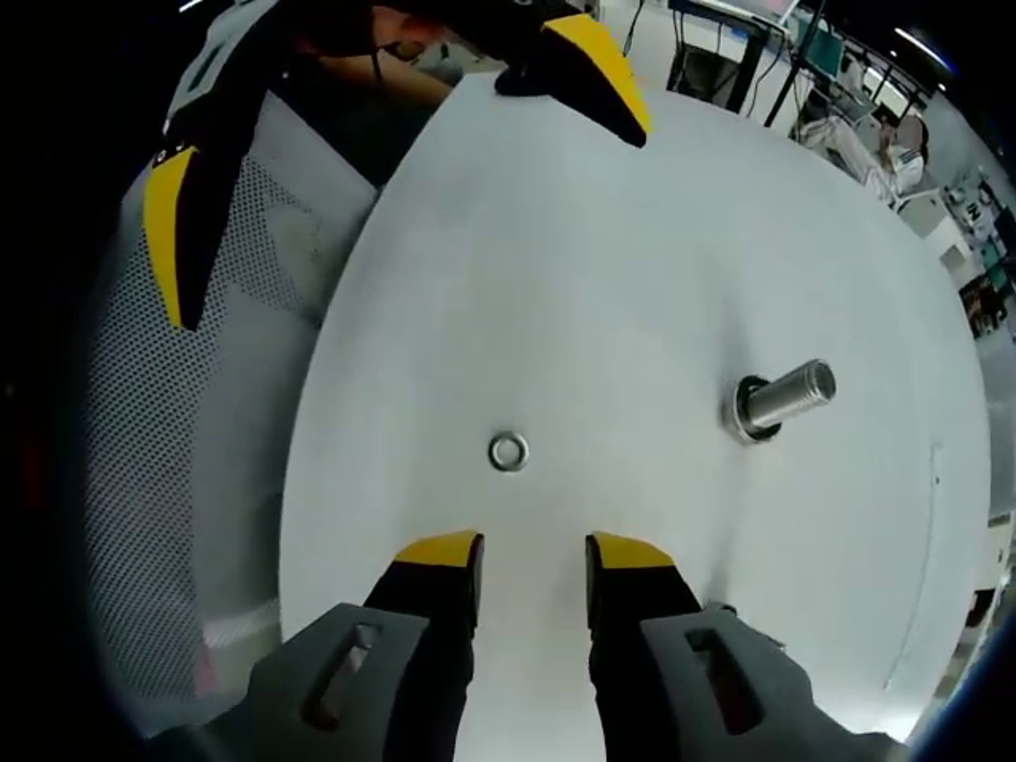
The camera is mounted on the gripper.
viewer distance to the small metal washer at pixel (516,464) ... 15.4 cm.
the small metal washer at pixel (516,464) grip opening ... 1.9 cm.
